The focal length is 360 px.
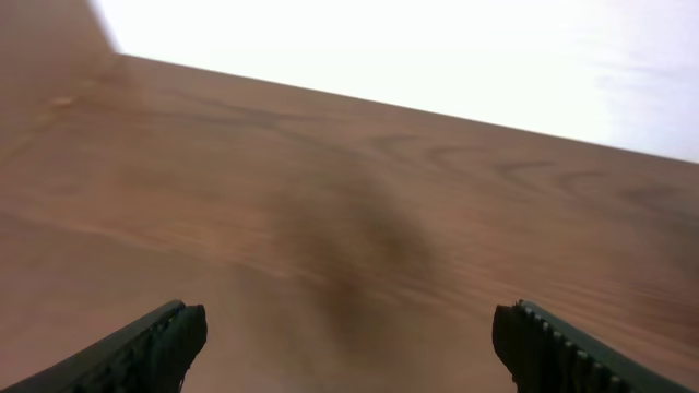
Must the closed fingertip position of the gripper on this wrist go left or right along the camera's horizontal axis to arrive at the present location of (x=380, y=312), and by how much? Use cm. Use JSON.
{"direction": "right", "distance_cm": 3.4}

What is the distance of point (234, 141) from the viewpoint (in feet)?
1.831

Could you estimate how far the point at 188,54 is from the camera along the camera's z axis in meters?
0.640

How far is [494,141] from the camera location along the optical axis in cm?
59.7

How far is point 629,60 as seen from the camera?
1.612 ft

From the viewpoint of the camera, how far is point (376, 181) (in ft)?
1.737

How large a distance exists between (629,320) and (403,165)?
0.350 meters

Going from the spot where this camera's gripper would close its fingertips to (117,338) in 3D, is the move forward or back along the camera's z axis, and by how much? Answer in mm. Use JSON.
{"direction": "back", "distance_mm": 27}

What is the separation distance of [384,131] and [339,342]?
343mm

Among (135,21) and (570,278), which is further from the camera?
(135,21)

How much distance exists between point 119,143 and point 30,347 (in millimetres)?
295

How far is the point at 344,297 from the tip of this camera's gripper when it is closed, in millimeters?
338

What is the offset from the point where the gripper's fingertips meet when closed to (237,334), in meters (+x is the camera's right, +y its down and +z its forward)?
(-0.125, 0.118, 0.294)

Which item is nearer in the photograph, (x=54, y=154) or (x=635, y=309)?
(x=635, y=309)

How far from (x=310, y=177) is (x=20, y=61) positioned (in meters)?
0.454

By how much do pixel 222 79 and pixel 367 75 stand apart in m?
0.267

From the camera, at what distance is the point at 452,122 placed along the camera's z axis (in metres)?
0.616

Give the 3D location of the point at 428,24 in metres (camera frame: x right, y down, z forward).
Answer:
(0.111, -0.250, 0.510)

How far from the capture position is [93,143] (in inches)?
21.09

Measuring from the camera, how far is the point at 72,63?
1.927ft

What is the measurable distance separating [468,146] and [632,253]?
0.896ft

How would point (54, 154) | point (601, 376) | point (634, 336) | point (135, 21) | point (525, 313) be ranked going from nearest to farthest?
point (601, 376), point (525, 313), point (634, 336), point (54, 154), point (135, 21)

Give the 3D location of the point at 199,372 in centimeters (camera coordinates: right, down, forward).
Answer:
(-15.8, 18.2, 36.4)

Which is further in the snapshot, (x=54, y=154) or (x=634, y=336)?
(x=54, y=154)

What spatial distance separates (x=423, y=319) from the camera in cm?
41.3

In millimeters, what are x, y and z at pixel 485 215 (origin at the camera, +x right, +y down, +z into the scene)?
(191, 26, 506)

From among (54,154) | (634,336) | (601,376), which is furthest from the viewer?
(54,154)
